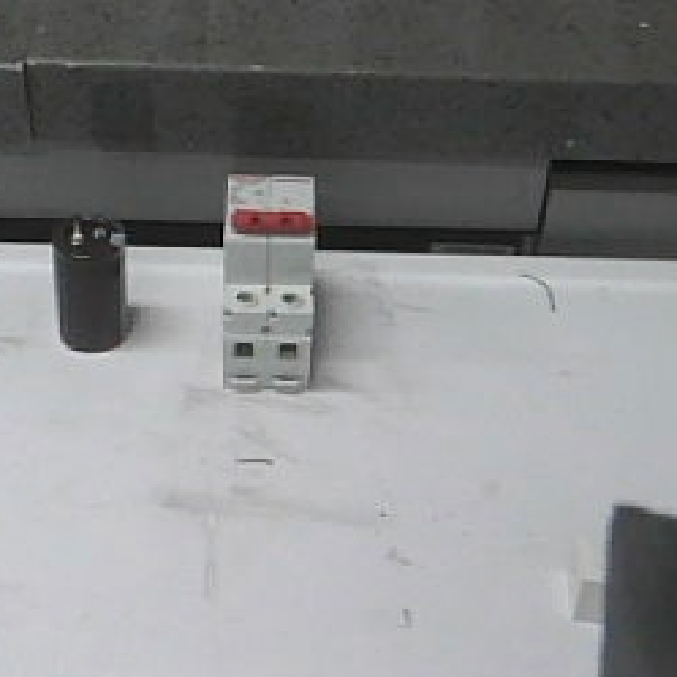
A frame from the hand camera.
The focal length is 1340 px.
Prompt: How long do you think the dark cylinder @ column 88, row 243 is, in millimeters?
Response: 57 mm

